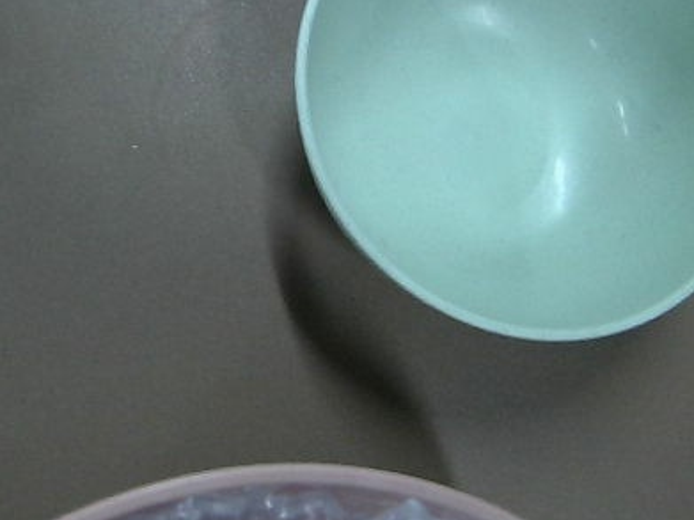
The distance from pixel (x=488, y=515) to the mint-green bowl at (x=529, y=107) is 150 mm.
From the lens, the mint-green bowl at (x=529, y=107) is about 279 mm away.
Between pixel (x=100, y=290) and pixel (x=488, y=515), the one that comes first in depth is pixel (x=488, y=515).
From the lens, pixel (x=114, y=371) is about 247 mm away.
